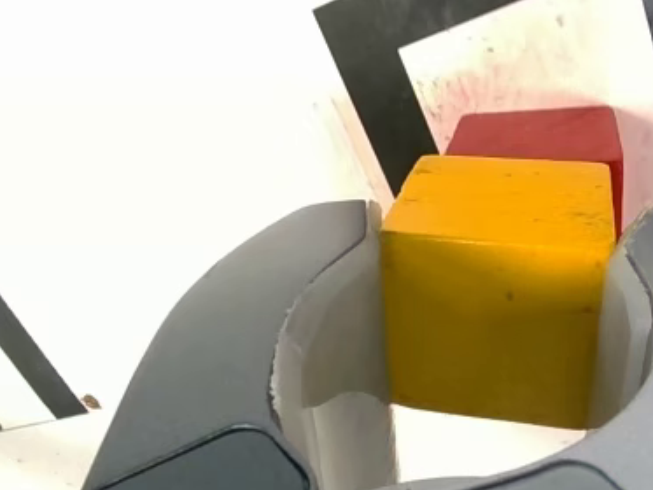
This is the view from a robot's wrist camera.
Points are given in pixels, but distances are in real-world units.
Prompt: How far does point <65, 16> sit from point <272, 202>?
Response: 82 mm.

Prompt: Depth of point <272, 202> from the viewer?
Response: 222 mm.

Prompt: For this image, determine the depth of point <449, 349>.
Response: 112 mm.

